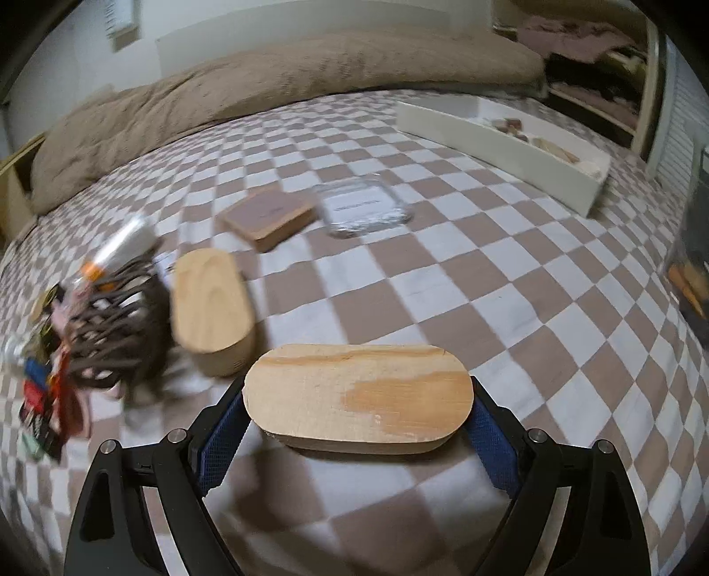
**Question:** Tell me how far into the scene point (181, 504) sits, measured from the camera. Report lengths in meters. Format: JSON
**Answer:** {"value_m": 0.042}

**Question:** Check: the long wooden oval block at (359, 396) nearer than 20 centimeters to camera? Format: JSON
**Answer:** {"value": true}

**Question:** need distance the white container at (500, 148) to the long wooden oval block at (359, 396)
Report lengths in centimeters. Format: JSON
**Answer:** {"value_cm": 32.7}

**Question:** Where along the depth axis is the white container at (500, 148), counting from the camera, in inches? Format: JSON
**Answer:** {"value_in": 10.1}

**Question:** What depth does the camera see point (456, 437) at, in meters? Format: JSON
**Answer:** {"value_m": 0.108}

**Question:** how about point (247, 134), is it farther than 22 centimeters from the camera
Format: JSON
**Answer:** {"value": true}

